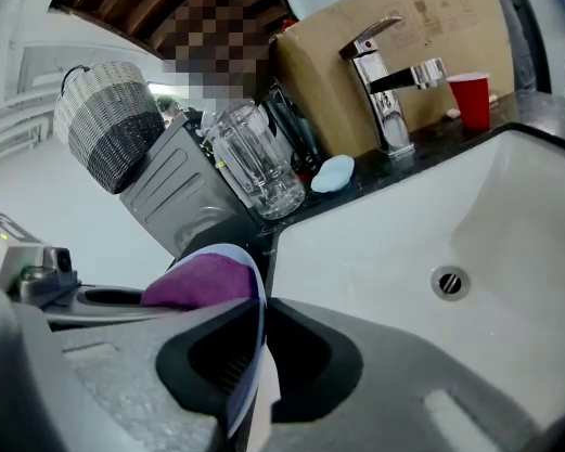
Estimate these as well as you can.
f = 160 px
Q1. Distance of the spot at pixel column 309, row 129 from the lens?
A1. 1123 millimeters.

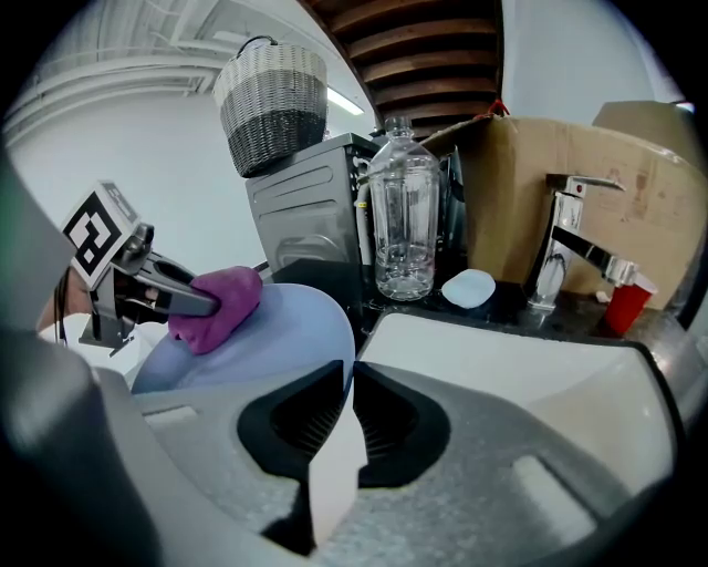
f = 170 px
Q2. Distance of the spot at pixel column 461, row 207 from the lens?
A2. 952 millimeters.

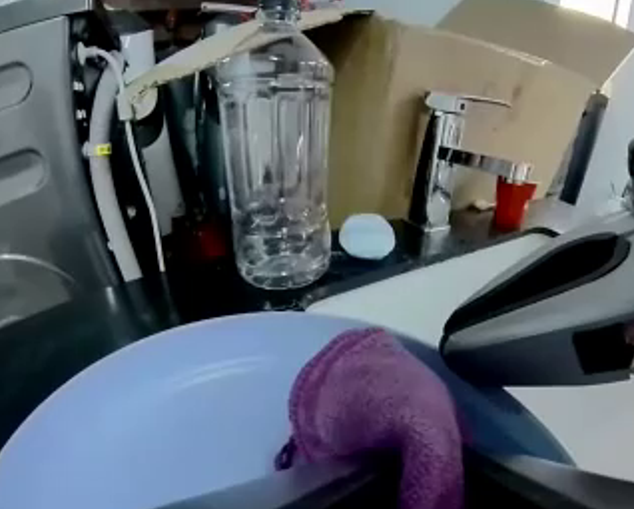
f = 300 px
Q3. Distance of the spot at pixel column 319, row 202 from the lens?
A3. 258 millimeters.

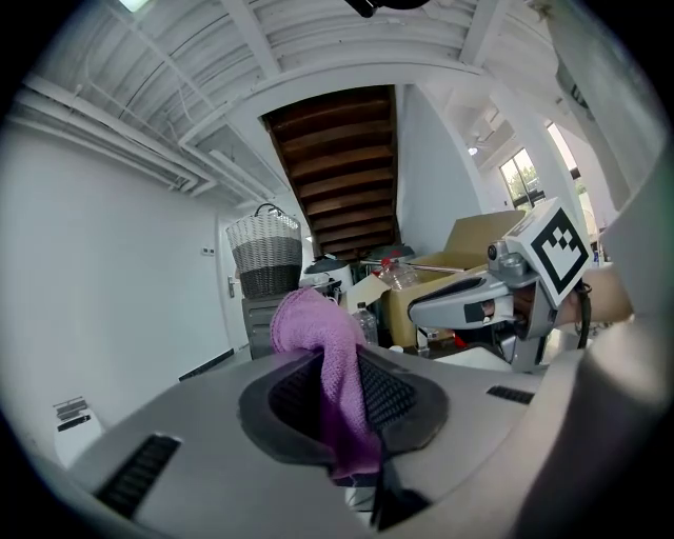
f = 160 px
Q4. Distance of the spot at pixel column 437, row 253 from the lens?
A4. 1054 millimeters.

